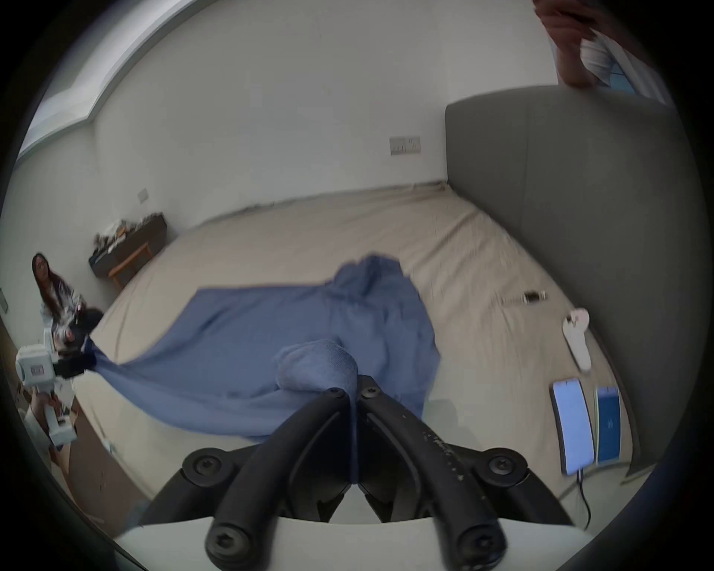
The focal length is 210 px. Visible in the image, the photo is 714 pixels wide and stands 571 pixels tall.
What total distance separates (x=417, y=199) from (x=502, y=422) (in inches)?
37.00

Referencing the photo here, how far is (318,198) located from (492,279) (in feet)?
3.41

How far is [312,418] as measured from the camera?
69 millimetres

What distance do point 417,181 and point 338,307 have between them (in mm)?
1076

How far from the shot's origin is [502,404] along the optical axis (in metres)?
0.23

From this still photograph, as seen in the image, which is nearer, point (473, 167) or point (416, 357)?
point (416, 357)

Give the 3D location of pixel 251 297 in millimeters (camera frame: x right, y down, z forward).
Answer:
(-275, 31, 504)

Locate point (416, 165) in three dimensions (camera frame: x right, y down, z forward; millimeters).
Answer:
(351, -718, 1089)

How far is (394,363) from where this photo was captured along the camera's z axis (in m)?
0.30

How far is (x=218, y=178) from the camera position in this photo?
1.13 meters

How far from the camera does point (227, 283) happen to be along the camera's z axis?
1.934 ft

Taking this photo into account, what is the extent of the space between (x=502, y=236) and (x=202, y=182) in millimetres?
1796

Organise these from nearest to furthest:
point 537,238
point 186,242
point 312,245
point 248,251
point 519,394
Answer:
point 519,394 < point 537,238 < point 312,245 < point 248,251 < point 186,242

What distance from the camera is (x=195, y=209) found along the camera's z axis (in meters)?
1.27

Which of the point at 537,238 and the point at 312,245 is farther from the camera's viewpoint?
the point at 312,245

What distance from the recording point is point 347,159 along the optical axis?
1.09 metres

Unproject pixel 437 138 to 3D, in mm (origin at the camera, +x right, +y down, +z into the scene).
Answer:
(464, -850, 967)

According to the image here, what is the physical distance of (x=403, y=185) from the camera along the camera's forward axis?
115.3 cm

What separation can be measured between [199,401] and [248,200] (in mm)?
1344

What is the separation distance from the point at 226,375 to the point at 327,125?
125.3cm

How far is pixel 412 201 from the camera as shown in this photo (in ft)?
2.98

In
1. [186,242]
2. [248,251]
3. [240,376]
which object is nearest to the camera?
[240,376]
